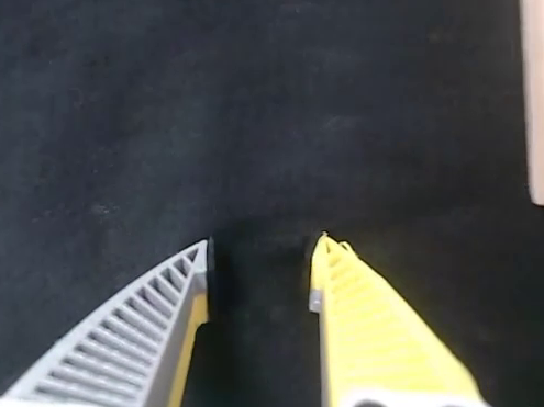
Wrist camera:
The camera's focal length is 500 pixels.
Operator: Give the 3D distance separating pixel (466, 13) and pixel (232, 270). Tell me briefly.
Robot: It comes to 9 cm.
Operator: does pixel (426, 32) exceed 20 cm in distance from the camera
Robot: No
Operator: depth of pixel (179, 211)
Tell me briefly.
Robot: Its depth is about 13 cm.
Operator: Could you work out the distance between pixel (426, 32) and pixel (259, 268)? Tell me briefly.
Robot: About 7 cm apart.
